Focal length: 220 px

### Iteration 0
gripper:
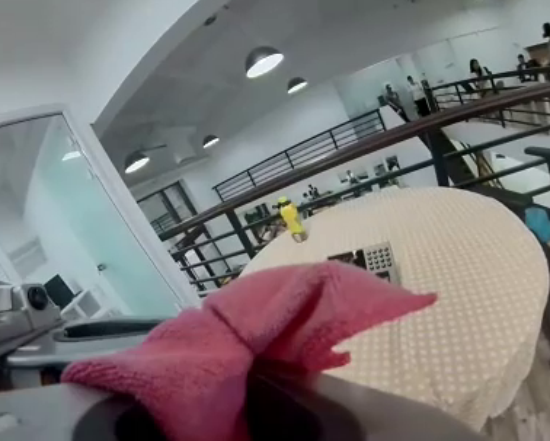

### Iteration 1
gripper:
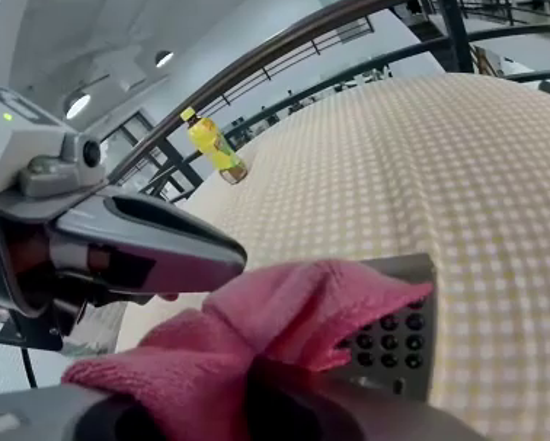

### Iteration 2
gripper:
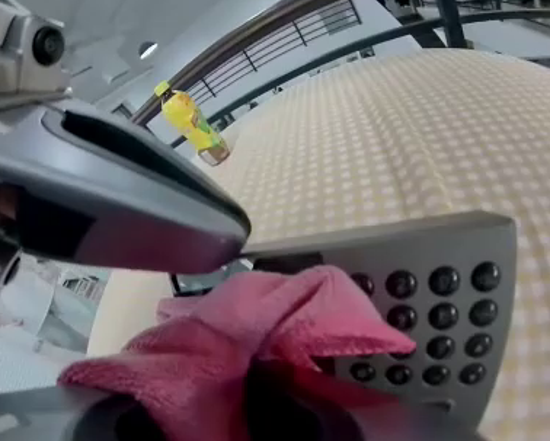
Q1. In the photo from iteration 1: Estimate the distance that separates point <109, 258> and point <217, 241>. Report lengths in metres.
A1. 0.06 metres


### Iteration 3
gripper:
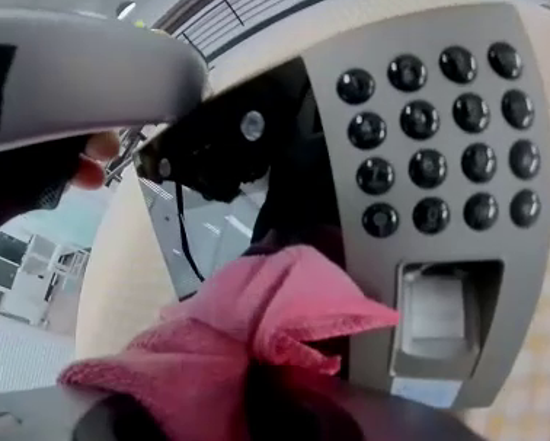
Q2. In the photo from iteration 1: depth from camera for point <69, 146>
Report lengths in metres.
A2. 0.09 metres

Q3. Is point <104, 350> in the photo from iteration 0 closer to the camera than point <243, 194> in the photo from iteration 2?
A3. Yes

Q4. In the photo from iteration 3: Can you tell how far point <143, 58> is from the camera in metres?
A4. 0.05 metres

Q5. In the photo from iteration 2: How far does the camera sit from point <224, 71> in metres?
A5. 5.66 metres

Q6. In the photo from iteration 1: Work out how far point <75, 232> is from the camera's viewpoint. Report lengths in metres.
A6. 0.07 metres

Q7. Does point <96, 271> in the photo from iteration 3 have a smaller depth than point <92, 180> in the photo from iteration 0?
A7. Yes

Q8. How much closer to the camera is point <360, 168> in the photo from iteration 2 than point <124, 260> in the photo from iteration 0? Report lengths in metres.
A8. 1.67 metres

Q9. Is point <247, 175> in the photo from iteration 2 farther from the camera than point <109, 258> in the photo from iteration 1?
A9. Yes

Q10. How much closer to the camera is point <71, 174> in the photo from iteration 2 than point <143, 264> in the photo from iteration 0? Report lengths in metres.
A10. 1.84 metres

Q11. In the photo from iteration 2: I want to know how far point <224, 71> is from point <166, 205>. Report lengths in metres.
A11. 7.16 metres

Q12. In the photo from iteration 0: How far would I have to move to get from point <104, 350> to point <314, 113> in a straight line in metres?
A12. 7.94 metres

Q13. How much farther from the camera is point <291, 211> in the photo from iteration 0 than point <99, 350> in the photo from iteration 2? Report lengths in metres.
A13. 0.73 metres

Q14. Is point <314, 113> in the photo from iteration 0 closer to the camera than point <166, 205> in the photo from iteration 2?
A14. No

